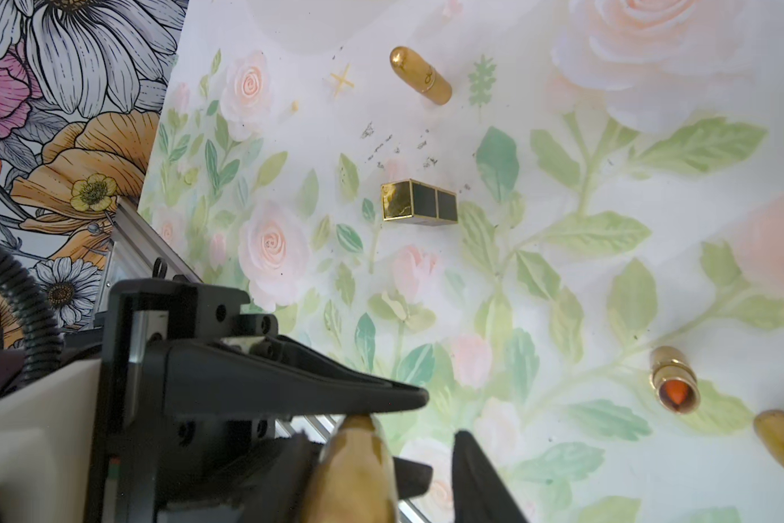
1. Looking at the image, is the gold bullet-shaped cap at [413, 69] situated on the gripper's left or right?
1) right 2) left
1
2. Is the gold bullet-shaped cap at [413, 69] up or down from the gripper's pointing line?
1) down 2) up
2
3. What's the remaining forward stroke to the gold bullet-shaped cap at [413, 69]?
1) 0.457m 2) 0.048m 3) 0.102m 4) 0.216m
4
